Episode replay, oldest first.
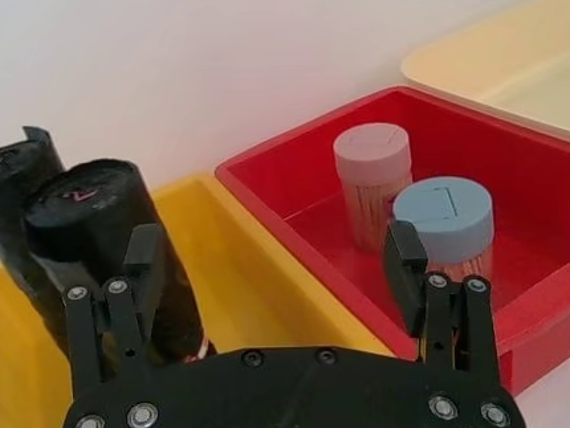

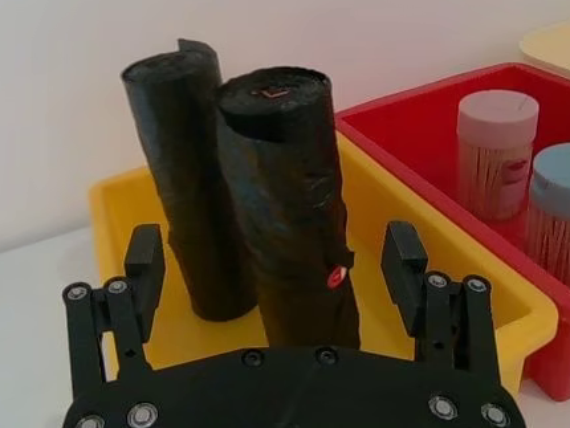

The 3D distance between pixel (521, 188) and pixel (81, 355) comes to 13.4in.
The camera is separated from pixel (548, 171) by 11.8in.
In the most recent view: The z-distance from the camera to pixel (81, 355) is 5.3in.
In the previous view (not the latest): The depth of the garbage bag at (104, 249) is 7.9in.
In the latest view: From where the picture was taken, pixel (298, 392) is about 4.4in away.
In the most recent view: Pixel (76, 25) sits 14.5in from the camera.
